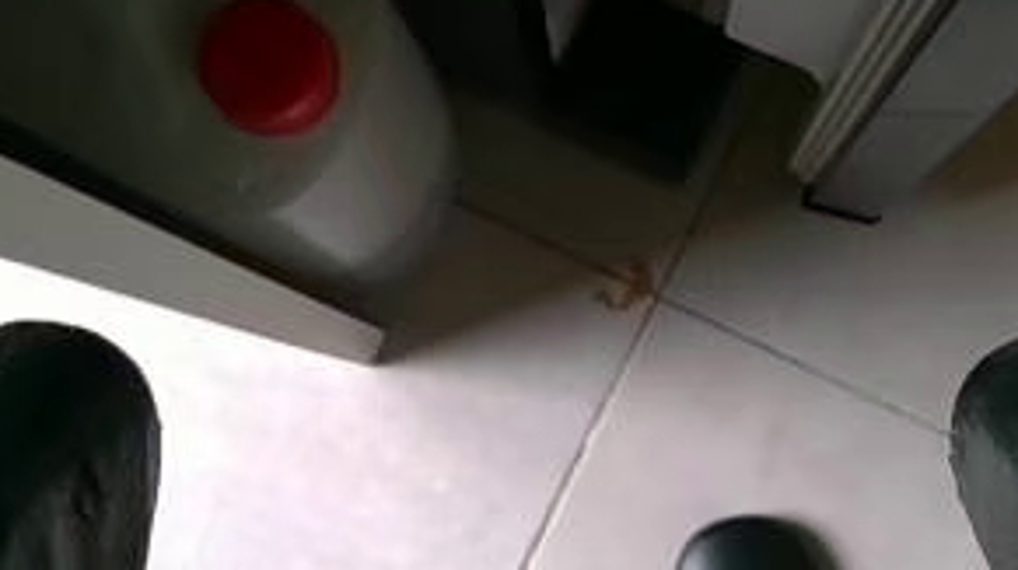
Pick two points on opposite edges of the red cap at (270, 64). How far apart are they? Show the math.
True size ~ 4.2 cm
Endpoints: (201, 64), (337, 64)
Apparent size = 337 - 201 = 136 px
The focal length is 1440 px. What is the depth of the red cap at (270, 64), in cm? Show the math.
Depth = focal length * true size / apparent size = 1440 * 4.2 / 136 = 44.5 cm
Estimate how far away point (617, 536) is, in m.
0.655
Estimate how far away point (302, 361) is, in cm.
67.5
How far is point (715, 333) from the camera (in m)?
0.652
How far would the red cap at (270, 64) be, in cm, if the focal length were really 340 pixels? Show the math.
Depth = focal length * true size / apparent size = 340 * 4.2 / 136 = 10.5 cm
